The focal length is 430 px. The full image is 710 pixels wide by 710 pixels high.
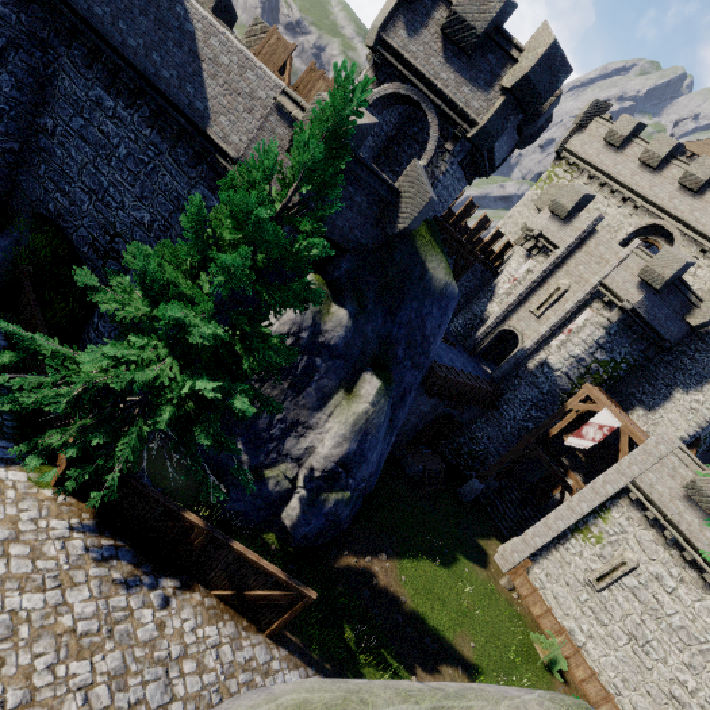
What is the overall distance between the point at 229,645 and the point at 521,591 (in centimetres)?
1756

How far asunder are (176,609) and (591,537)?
1919 cm

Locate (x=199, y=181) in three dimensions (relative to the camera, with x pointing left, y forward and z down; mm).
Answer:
(5078, 14761, -5713)

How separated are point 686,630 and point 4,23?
3430 cm

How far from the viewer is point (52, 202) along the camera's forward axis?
55.4 feet

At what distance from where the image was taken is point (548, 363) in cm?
2518

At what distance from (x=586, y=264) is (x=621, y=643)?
19.5 metres

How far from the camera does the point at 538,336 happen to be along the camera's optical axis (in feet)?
82.9

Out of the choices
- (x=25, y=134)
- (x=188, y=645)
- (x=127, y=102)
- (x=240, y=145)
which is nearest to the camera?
(x=188, y=645)

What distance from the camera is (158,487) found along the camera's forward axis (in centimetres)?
1346

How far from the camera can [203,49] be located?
1332cm

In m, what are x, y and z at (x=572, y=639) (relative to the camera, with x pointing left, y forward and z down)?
(-10.60, 20.10, 13.77)

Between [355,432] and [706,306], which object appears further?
[706,306]

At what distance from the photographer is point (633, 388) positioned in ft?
83.5

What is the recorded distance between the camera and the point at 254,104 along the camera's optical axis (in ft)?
43.0

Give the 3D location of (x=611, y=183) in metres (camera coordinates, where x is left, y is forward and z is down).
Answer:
(-17.34, 28.22, -11.56)

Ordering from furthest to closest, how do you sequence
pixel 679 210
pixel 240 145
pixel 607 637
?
pixel 679 210, pixel 607 637, pixel 240 145

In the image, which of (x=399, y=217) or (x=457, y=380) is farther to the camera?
(x=457, y=380)

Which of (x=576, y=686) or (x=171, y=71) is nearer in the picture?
(x=171, y=71)

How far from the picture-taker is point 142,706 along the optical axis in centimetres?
780

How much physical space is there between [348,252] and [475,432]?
17.0m

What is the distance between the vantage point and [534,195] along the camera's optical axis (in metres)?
31.9

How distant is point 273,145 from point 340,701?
8420 mm
